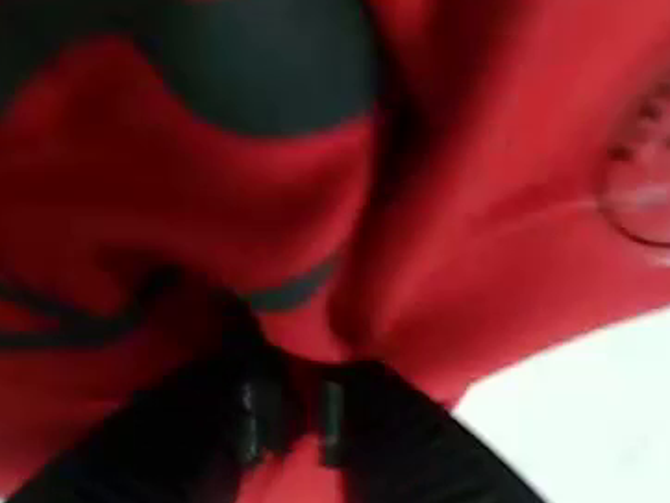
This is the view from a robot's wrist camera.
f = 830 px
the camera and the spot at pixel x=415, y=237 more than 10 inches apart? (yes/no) No
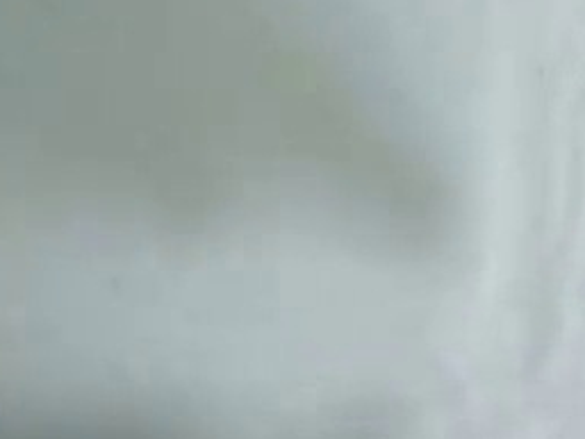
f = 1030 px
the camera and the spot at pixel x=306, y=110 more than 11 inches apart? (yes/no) No
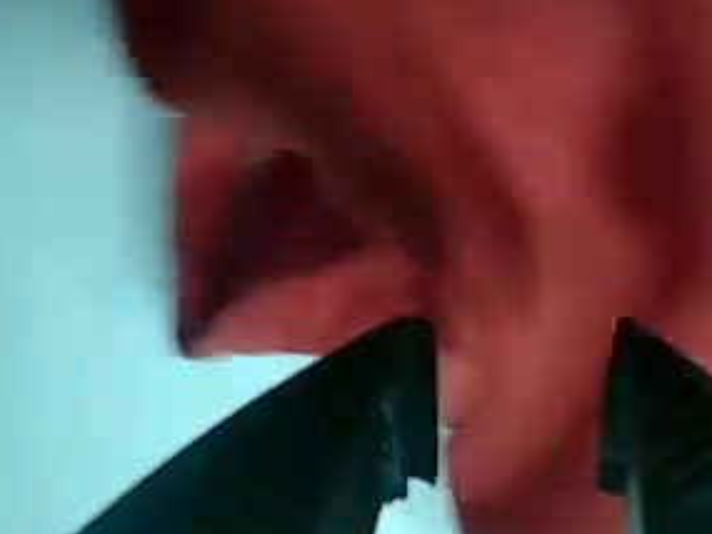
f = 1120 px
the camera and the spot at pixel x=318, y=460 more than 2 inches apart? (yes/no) Yes
